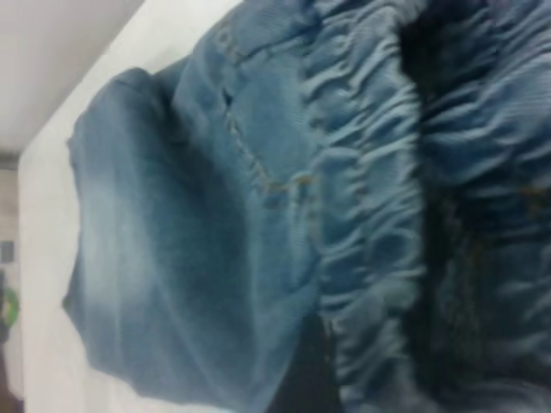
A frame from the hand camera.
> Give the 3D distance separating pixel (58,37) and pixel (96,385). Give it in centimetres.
38.3
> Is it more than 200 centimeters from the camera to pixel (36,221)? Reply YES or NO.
NO
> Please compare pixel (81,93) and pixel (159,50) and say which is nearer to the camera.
pixel (159,50)
